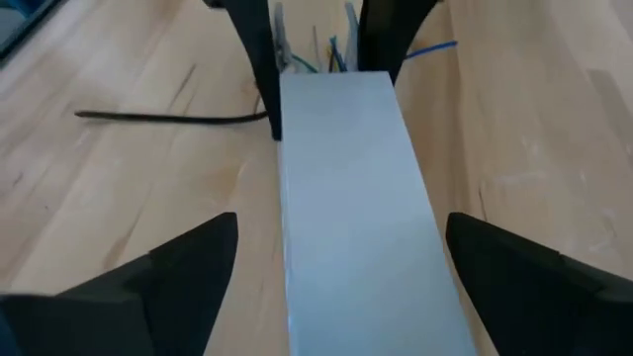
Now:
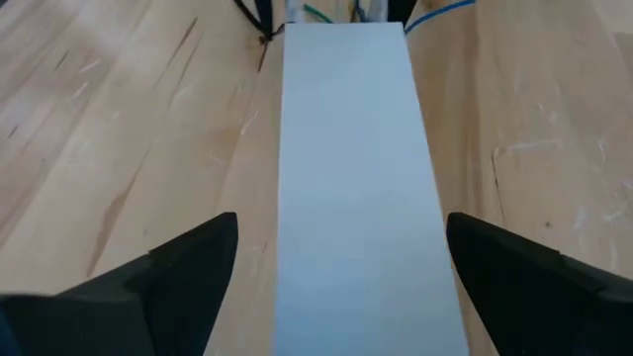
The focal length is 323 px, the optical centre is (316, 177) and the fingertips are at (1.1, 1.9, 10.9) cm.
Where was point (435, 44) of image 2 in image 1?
[420, 83]
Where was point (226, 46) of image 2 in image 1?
[225, 90]
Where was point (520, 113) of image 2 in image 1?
[504, 147]
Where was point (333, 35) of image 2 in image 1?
[326, 83]
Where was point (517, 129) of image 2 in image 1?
[502, 162]
